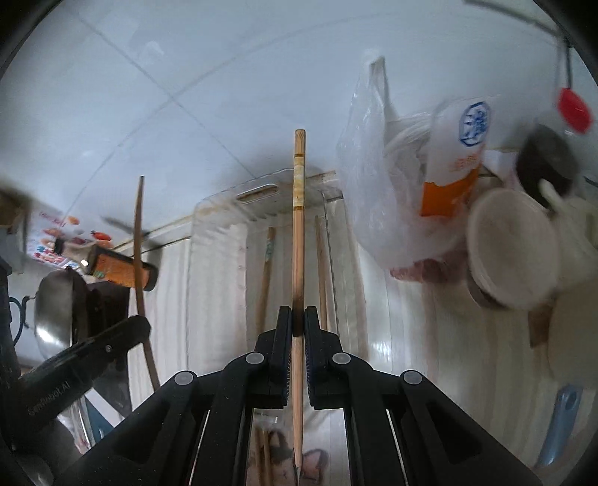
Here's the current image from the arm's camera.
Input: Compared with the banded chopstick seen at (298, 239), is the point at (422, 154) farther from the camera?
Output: yes
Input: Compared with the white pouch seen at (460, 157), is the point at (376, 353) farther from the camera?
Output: yes
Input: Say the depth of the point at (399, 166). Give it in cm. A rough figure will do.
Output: 16 centimetres
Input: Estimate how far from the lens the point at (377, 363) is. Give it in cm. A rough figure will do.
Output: 24 centimetres
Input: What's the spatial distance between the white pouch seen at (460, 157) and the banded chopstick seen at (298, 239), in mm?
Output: 144 millimetres
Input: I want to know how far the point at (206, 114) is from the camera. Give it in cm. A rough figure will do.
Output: 18 centimetres
